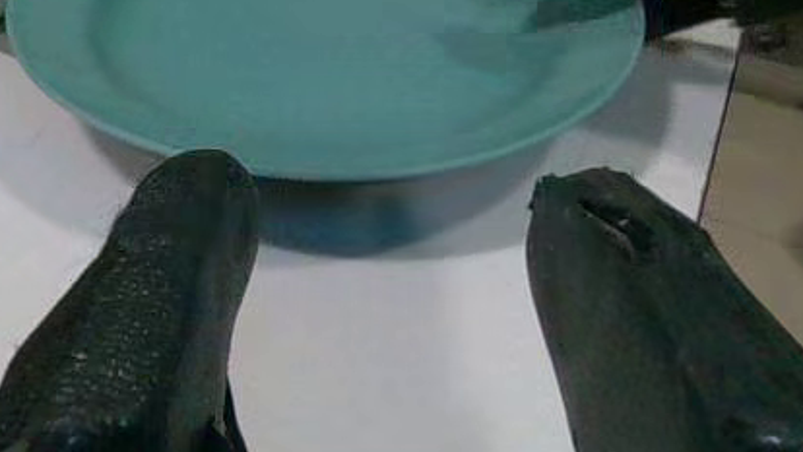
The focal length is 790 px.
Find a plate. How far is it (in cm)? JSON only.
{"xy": [305, 18], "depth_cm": 32.1}
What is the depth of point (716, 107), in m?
0.281
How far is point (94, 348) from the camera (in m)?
0.061
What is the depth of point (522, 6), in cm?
31.8
